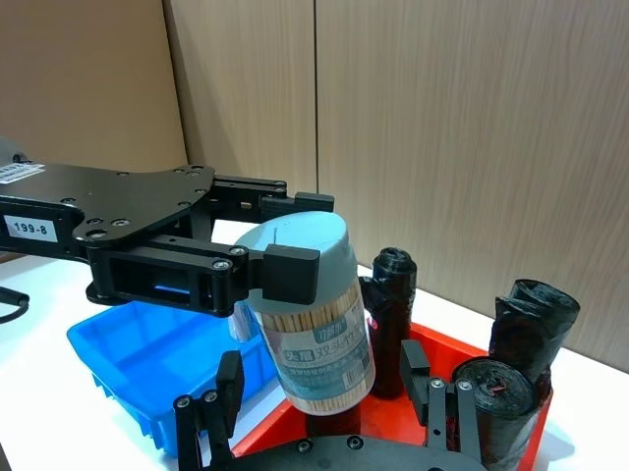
<question>Point <518, 28> and point <297, 75>: which one is nearer to the camera?</question>
<answer>point <518, 28></answer>
<question>How far is point <518, 441> from where the picture was taken?</question>
<answer>0.206 m</answer>
<question>What's the z-distance of point <352, 146> from the camera?</question>
<answer>0.595 m</answer>
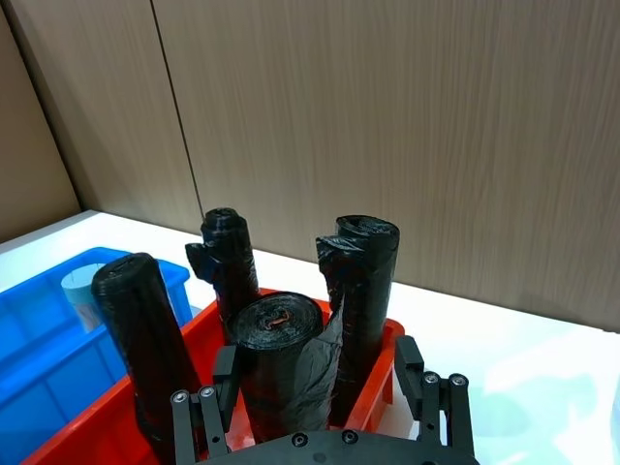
<question>Point <338, 451> and point <28, 432>: which one is nearer to the camera?</question>
<answer>point <338, 451></answer>
<question>How far is point <309, 413> from where the picture was taken?</question>
<answer>0.194 m</answer>
<question>What's the z-distance of point <15, 322> from the camera?</question>
<answer>0.425 m</answer>
